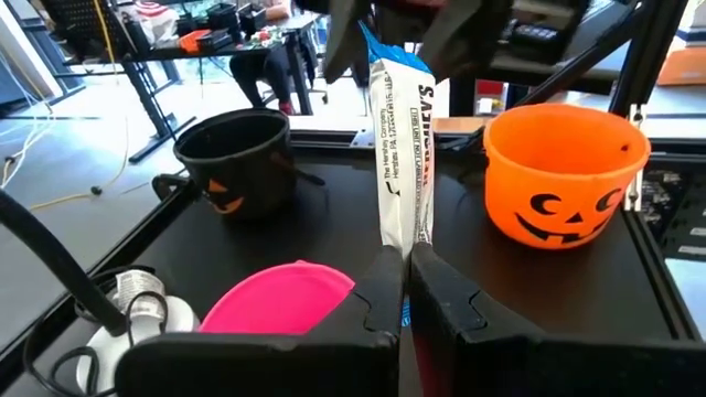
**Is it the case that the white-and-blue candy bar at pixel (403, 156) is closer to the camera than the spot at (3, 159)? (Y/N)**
Y

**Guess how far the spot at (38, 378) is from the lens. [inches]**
14.4 inches

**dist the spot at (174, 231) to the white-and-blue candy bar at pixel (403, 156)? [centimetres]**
58.9 centimetres

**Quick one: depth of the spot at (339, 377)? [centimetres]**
3.5 centimetres

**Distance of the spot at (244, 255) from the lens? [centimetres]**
52.9 centimetres

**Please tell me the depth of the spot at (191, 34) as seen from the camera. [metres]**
2.075 metres

